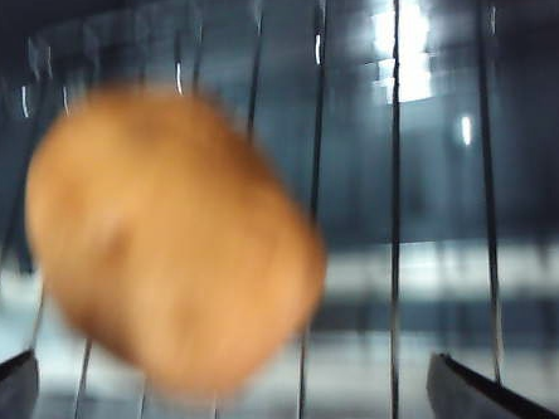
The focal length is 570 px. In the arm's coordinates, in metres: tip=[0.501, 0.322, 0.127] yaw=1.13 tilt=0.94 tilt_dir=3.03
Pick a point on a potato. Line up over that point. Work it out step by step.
Potato: pixel (173, 239)
Spot straight below the gripper: (243, 365)
Error right in the picture ≈ 0.004 m
Error up in the picture ≈ 0.010 m
Picture right, in the arm's axes = (cos(yaw), sin(yaw)) = (cos(1.13), sin(1.13)) = (0.427, 0.904)
Picture up, in the arm's axes = (-sin(yaw), cos(yaw)) = (-0.904, 0.427)
Move = error right × picture right + error up × picture up = 0.004 × (0.427, 0.904) + 0.010 × (-0.904, 0.427) = (-0.007, 0.008) m
New position = tip + move = (0.501, 0.322) + (-0.007, 0.008) = (0.494, 0.330) m
Length of the move = √((-0.007)² + 0.008²) = 0.011 m
Lined up to begin with (within 0.02 m)? 0.011 < 0.02, so yes
